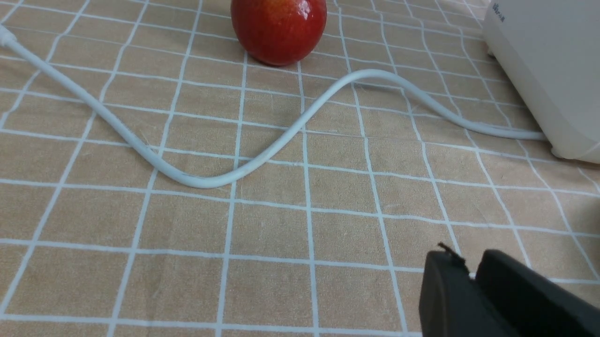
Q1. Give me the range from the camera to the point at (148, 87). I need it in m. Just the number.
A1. 0.283

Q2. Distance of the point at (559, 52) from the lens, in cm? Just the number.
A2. 34.8

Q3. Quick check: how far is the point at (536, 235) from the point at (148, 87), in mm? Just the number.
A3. 276

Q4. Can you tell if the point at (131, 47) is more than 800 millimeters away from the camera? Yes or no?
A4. no

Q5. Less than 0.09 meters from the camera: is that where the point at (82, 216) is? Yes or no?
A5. no

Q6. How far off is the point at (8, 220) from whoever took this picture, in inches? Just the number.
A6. 7.6

